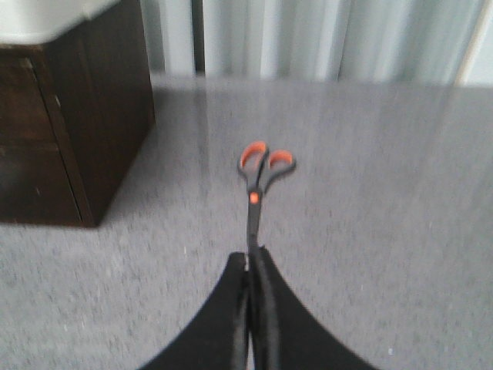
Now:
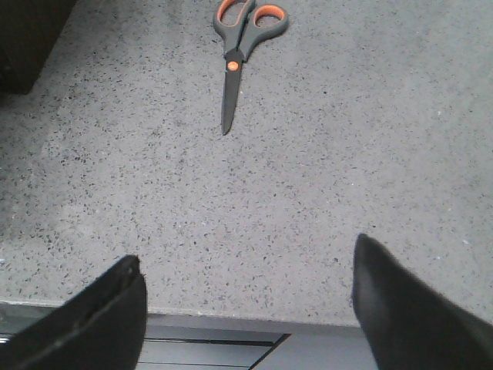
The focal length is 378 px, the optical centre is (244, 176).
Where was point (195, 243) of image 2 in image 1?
hidden
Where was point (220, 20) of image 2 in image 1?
[243, 165]
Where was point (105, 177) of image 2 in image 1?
[155, 290]
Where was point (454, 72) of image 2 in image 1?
[439, 192]
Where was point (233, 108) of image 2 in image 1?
[256, 230]
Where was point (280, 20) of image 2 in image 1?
[289, 162]
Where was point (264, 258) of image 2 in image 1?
hidden
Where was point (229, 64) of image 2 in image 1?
[251, 195]
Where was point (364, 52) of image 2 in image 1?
[360, 181]
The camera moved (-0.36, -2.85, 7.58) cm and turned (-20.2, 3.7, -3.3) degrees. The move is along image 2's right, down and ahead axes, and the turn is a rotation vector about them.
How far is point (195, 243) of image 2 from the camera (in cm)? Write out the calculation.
In image 1: hidden, so can't triangulate
Estimated depth ≈ 27.5 cm
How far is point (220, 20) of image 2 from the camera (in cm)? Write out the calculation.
In image 1: (243, 165)
Lens distortion: small
Without the rotation = (243, 165) rotated by (20.2, -3.7, 3.3) degrees = (222, 23)
Disparity in y = 23 - 20 = 3 px, too small to triangulate
Estimated depth ≈ 40.6 cm
